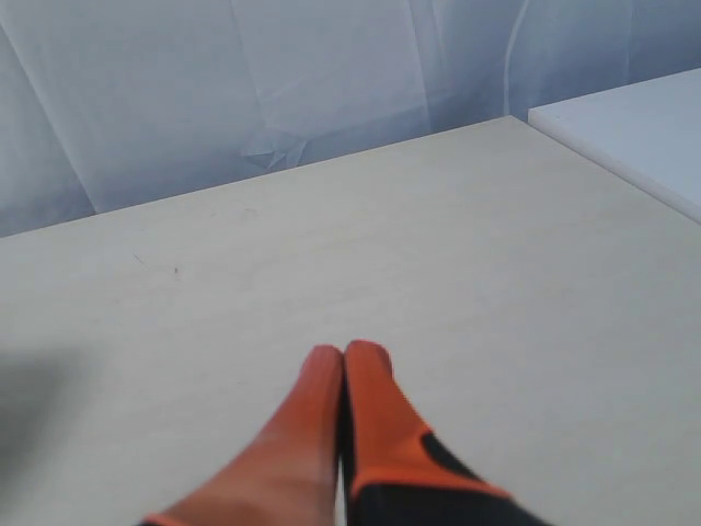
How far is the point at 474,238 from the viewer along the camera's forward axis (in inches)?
19.22

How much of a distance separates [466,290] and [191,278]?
0.254 meters

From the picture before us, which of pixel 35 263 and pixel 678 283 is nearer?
pixel 678 283

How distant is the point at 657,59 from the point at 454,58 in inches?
11.78

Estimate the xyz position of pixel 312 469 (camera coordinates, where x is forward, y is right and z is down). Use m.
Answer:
(0.070, -0.005, 0.030)

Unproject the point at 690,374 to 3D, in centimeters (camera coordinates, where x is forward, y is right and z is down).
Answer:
(32.8, 20.6, 8.2)

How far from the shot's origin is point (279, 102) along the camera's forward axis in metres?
0.684

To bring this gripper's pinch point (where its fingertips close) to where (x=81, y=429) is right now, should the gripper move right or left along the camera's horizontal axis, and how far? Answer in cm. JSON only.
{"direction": "left", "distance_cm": 18.2}

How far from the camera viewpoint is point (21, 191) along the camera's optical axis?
681 mm

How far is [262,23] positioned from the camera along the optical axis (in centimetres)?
63.2

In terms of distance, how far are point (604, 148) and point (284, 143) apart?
1.252 ft

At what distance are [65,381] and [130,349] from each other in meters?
0.051

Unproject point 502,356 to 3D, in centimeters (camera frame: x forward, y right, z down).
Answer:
(36.4, 10.3, 7.9)

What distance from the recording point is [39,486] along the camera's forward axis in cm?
33.7

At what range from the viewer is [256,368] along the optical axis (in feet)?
1.286

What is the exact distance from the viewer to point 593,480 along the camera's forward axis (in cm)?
28.3

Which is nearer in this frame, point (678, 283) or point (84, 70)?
point (678, 283)

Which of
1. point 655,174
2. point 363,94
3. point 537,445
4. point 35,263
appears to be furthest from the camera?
point 363,94

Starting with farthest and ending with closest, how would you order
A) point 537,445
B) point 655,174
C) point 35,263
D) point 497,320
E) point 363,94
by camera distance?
point 363,94, point 35,263, point 655,174, point 497,320, point 537,445

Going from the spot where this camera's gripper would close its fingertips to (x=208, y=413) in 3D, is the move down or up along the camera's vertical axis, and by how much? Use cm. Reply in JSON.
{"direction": "down", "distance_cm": 8.5}

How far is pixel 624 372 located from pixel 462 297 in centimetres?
12.3

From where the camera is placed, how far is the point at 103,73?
0.629 meters

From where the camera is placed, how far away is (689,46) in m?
0.755

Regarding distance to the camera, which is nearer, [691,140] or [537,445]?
[537,445]

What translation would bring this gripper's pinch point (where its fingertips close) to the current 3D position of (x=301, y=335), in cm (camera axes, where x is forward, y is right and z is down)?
(29.3, -3.6, 4.2)

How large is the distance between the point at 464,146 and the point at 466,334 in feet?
1.093

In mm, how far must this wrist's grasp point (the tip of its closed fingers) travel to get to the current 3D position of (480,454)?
219
